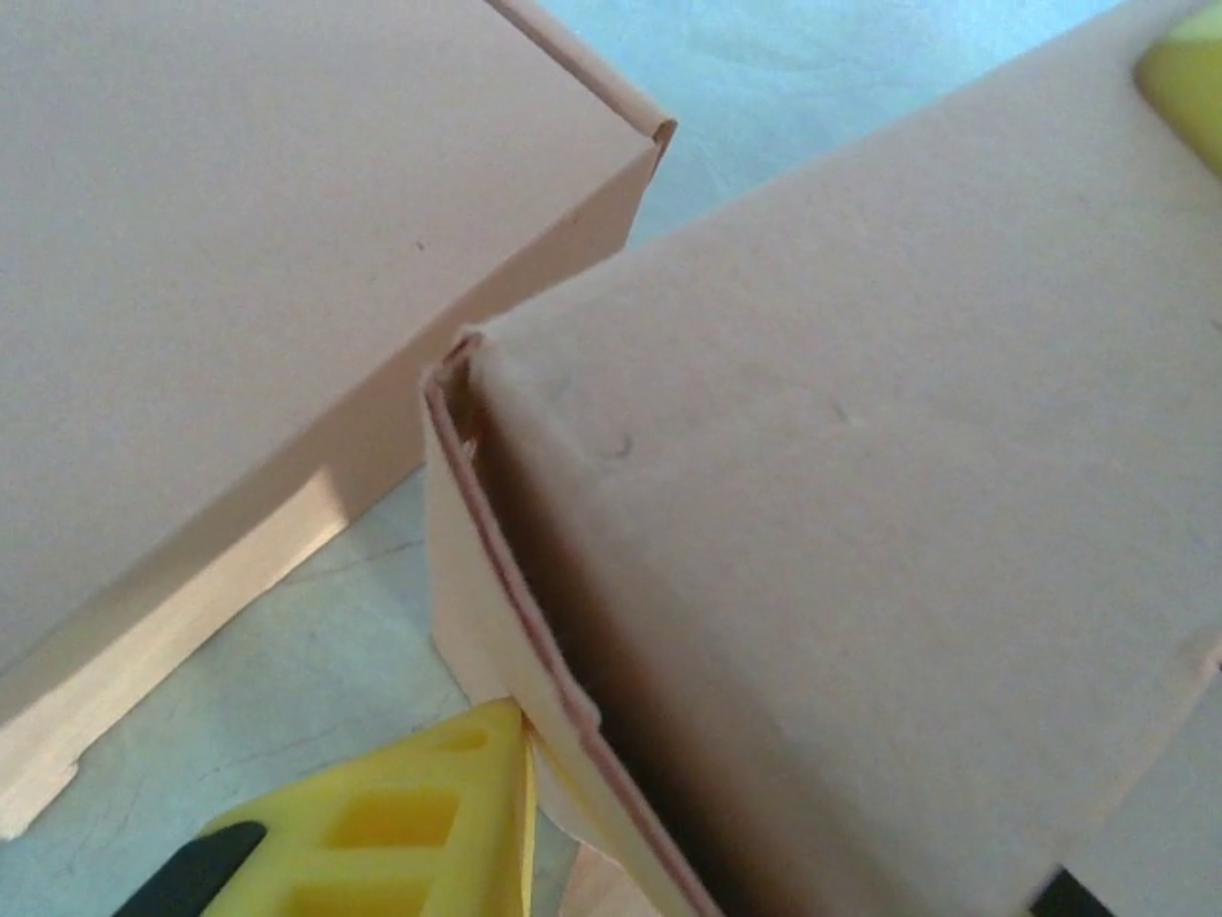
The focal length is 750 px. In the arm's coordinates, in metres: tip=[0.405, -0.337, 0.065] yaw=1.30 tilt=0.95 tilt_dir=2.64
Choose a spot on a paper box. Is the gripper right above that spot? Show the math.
Paper box: pixel (804, 597)
Spot straight below the gripper: (606, 744)
Error right in the picture ≈ 0.003 m
Error up in the picture ≈ 0.007 m
Picture right, in the arm's axes = (cos(yaw), sin(yaw)) = (cos(1.30), sin(1.30)) = (0.267, 0.964)
Picture up, in the arm's axes = (-sin(yaw), cos(yaw)) = (-0.964, 0.267)
Move = error right · picture right + error up · picture up = 0.003 · (0.267, 0.964) + 0.007 · (-0.964, 0.267) = (-0.006, 0.005) m
Target = tip + move = (0.405, -0.337) + (-0.006, 0.005) = (0.399, -0.332) m
Distance to move = √((-0.006)² + 0.005²) = 0.008 m
Lined up (within 0.02 m)? 0.008 < 0.02, so yes
